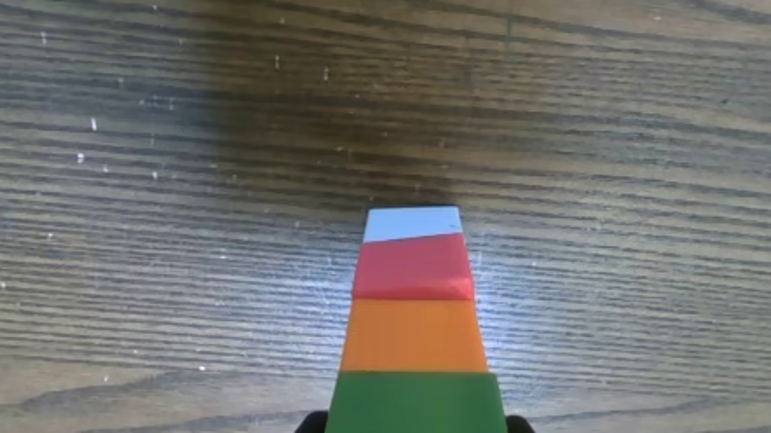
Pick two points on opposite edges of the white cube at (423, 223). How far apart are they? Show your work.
Physical size ≈ 2.5 cm
Edges: (366, 225), (458, 222)
Size in pixels = √((458 - 366)² + (225 - 222)²) = 92 px
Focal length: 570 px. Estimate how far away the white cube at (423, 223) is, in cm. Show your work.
Depth = focal length · physical size / size in pixels = 570 · 2.5 / 92 = 15.5 cm
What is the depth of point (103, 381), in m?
0.189
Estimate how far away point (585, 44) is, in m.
0.149
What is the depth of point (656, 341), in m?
0.185
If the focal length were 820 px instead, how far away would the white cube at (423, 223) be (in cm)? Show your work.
Depth = focal length · physical size / size in pixels = 820 · 2.5 / 92 = 22.3 cm
